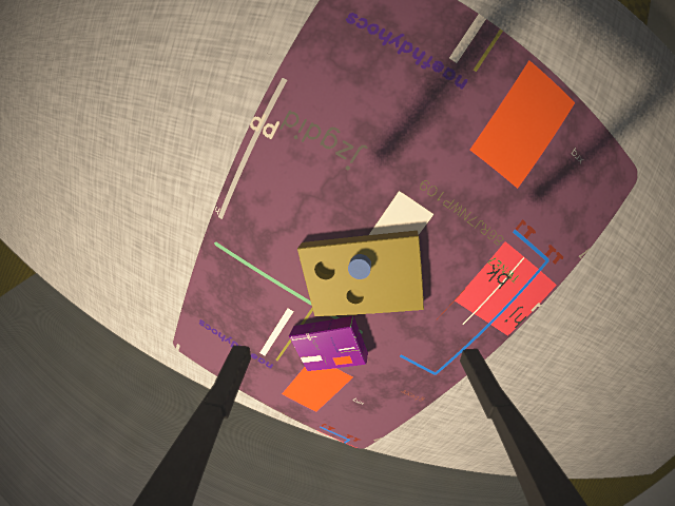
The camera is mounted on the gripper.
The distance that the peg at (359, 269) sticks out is 0.008 m.
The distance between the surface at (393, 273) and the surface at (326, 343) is 0.082 m.
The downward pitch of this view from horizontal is 63 degrees.
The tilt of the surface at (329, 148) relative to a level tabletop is 0 degrees.
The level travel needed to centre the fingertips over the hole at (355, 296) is 0.026 m.
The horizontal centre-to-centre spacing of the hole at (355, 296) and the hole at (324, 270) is 0.030 m.
